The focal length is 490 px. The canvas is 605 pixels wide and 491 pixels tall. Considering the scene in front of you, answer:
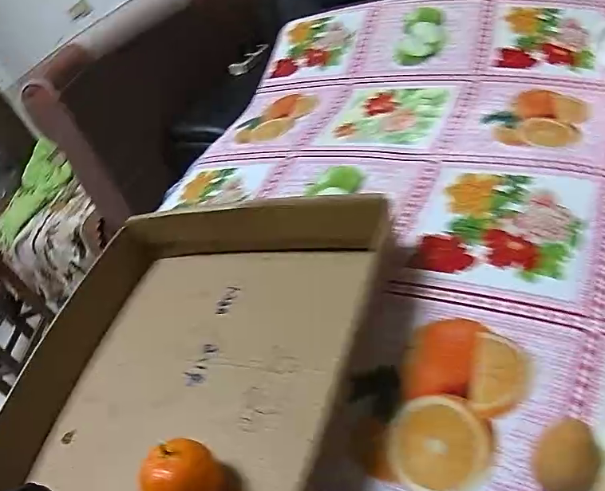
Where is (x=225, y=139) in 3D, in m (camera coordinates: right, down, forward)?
(-0.076, -0.110, 0.487)

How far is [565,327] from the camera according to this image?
0.202 metres

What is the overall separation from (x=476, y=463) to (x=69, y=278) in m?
1.908

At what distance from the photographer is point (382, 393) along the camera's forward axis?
21.2 cm

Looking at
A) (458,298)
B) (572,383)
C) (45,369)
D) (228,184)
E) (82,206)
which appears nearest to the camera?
(572,383)

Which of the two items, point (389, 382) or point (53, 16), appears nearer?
point (389, 382)

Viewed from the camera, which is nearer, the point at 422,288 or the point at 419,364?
the point at 419,364

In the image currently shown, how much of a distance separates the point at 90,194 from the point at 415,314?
1.373m

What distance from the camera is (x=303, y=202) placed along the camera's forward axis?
0.284 meters

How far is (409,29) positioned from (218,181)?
0.245 metres

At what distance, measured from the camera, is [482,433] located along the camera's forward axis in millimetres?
180

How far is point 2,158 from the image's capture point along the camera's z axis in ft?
9.377

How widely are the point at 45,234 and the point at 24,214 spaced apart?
386mm

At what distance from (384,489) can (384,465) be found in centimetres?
1.1

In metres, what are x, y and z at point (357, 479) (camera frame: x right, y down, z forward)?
(0.023, 0.095, 0.184)

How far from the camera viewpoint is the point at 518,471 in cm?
16.1

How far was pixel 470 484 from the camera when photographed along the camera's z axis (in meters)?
0.165

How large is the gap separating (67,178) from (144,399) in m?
2.103

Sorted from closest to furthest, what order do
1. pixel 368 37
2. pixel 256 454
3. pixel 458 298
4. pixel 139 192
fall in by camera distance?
1. pixel 256 454
2. pixel 458 298
3. pixel 368 37
4. pixel 139 192

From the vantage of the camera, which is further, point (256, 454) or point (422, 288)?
point (422, 288)

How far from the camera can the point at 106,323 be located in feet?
1.072

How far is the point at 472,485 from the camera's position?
0.164 metres

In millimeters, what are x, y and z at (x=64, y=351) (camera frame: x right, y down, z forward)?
(-160, 62, 297)
